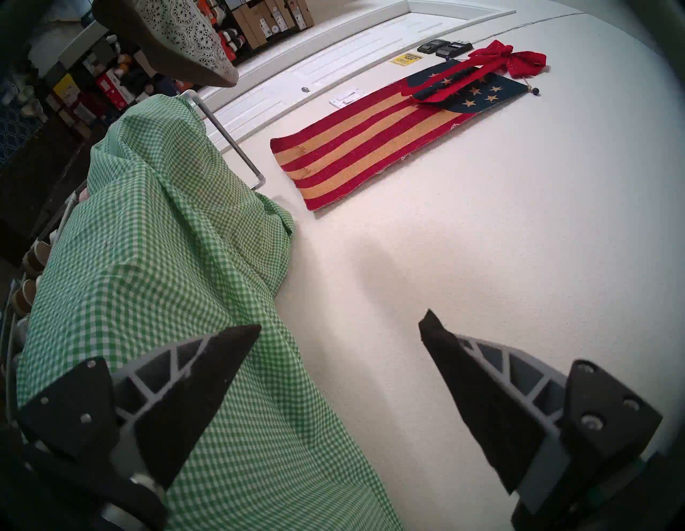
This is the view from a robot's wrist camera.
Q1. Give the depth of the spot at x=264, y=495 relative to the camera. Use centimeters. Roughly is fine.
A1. 17 cm

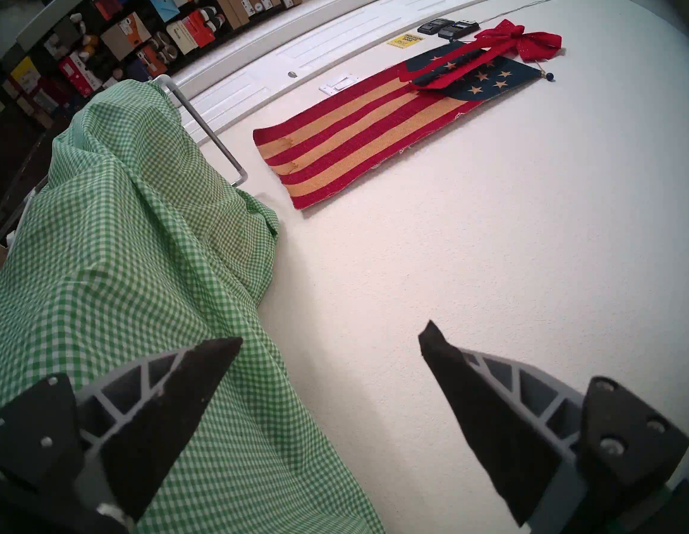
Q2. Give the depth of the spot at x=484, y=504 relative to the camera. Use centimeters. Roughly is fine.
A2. 29 cm

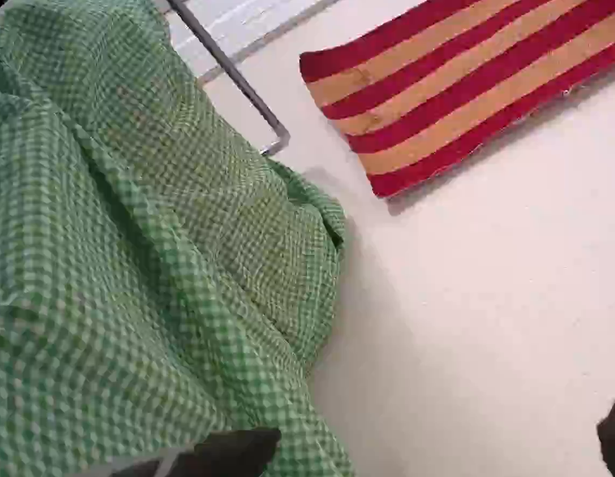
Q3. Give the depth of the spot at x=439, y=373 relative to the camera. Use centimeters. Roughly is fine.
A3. 45 cm

